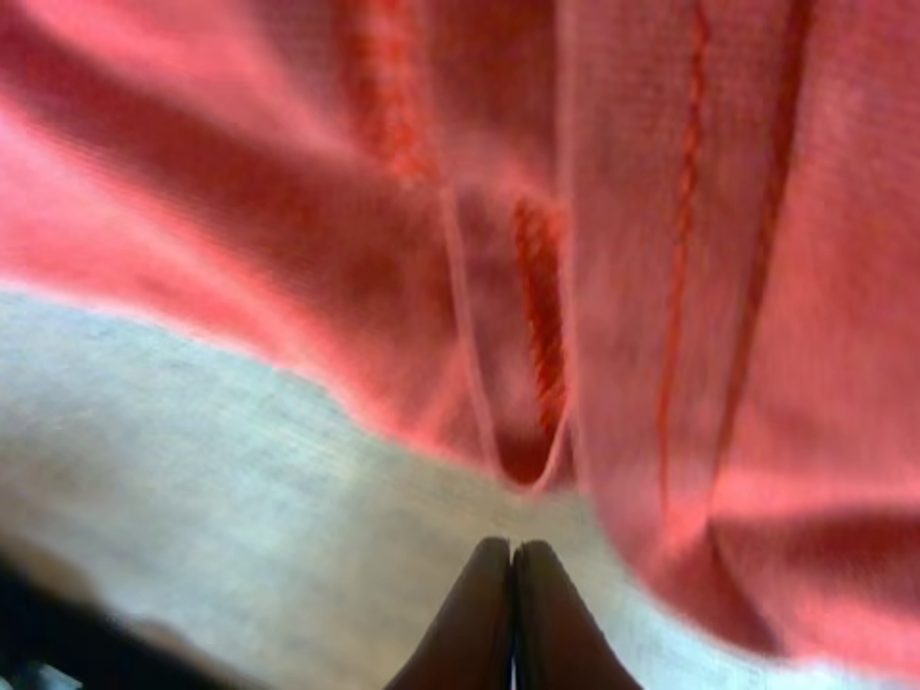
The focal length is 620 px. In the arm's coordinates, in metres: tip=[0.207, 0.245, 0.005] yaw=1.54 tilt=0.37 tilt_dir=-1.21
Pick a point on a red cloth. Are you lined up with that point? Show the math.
Red cloth: at (685, 252)
Going straight down, the gripper lands at: (545, 494)
Error right in the picture ~ 0.016 m
Error up in the picture ~ 0.053 m
Picture right, in the arm's axes = (cos(yaw), sin(yaw)) = (cos(1.54), sin(1.54)) = (0.031, 1.000)
Picture up, in the arm's axes = (-sin(yaw), cos(yaw)) = (-1.000, 0.031)
Move = error right * picture right + error up * picture up = 0.016 * (0.031, 1.000) + 0.053 * (-1.000, 0.031) = (-0.053, 0.018) m
New position = tip + move = (0.207, 0.245) + (-0.053, 0.018) = (0.154, 0.263) m
Length of the move = sqrt((-0.053)**2 + 0.018**2) = 0.056 m
Lined up (within 0.02 m)? 0.056 >= 0.02, so no
